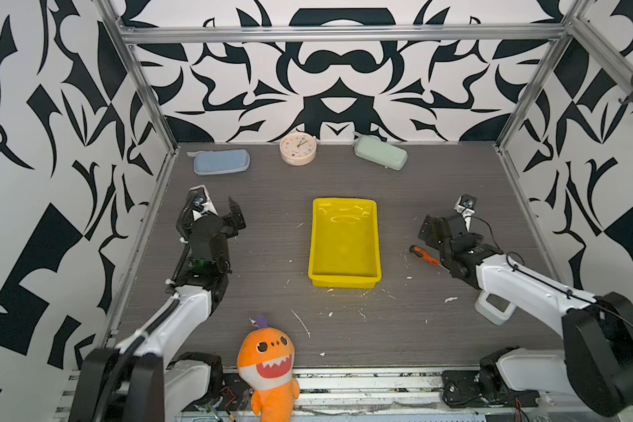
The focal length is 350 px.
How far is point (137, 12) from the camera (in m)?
0.929
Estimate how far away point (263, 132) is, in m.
1.244
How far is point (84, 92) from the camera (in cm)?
83.2
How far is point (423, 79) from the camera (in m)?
1.096
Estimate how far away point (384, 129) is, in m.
1.244
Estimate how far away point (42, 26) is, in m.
0.711
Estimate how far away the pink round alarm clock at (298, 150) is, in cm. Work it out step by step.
Edge pixels: (278, 150), (317, 150)
Actual span ~ 13.1 cm
Span in the image = 317 - 278 = 39 px
Depth = focal length * actual span / span in the image = 350 * 13.1 / 39 = 117.6 cm
